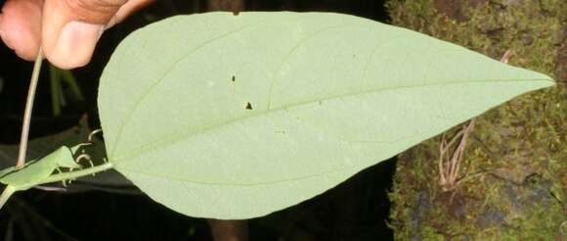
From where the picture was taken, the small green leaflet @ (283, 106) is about 34.7 centimetres away.
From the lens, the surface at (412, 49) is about 33.8 centimetres away.
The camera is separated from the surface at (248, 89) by 34.7 centimetres.
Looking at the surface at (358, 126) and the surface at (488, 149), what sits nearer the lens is the surface at (358, 126).
